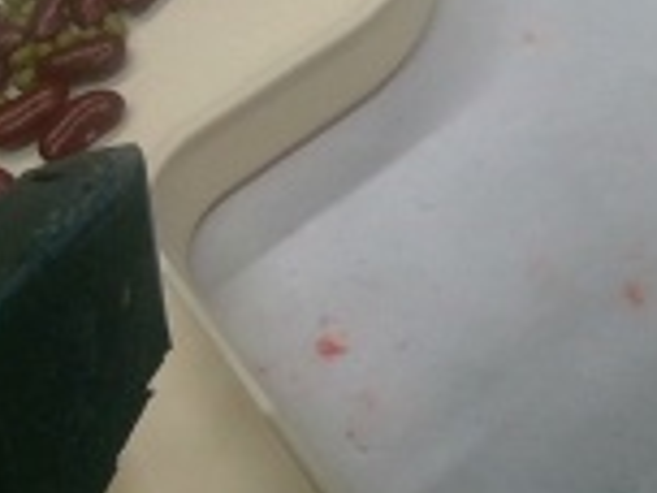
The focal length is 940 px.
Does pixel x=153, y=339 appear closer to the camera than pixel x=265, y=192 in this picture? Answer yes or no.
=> yes
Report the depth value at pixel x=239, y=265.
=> The camera is 15.1 cm from pixel x=239, y=265.
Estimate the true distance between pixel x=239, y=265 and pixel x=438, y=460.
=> They're about 4.6 cm apart.
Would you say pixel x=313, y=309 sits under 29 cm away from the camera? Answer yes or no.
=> yes
